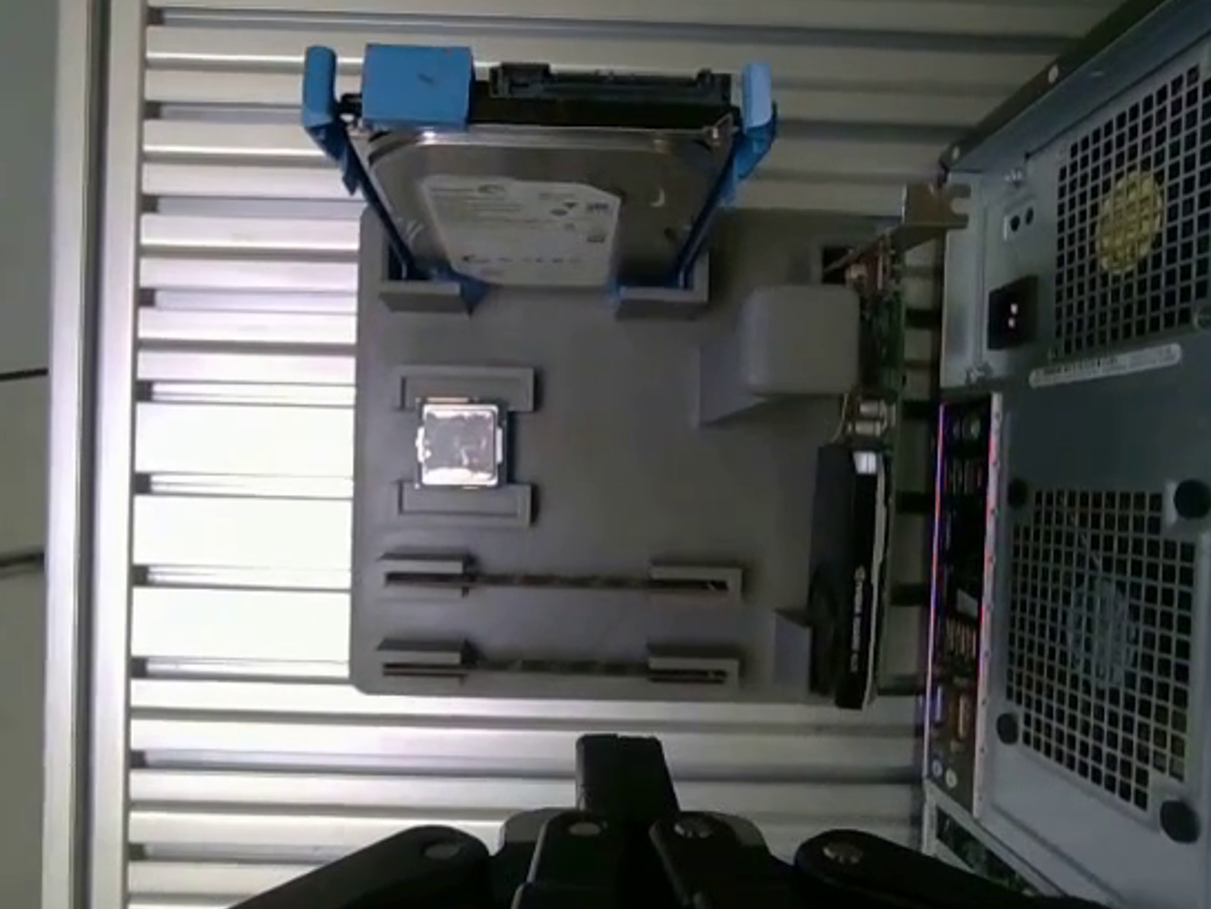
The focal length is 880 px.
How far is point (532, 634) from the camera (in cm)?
36.5
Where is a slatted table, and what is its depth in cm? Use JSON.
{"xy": [227, 241], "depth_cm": 37.1}
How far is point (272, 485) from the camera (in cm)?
37.2
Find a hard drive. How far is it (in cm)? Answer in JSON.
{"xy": [516, 196], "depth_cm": 25.7}
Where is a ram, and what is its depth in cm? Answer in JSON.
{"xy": [558, 578], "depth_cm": 36.4}
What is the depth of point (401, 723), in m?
0.374
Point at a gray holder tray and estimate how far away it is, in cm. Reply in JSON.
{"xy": [581, 494], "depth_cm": 36.5}
